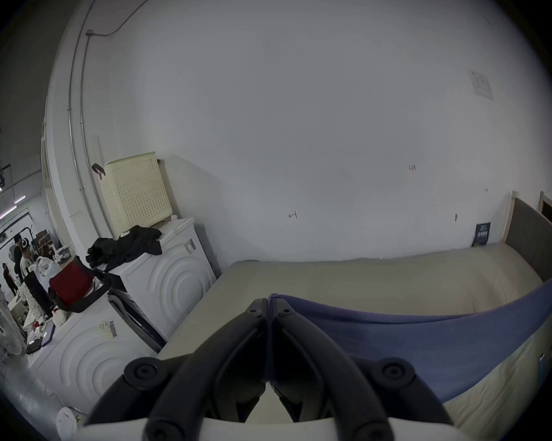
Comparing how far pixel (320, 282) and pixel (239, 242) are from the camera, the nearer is pixel (320, 282).
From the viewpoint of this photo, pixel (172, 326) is 71.8 centimeters away.
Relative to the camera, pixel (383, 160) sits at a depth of 69.2 centimeters.
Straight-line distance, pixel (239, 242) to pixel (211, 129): 71.2 centimeters.
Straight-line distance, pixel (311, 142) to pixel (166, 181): 101.3 centimeters.
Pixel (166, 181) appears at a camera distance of 108.9 centimeters.
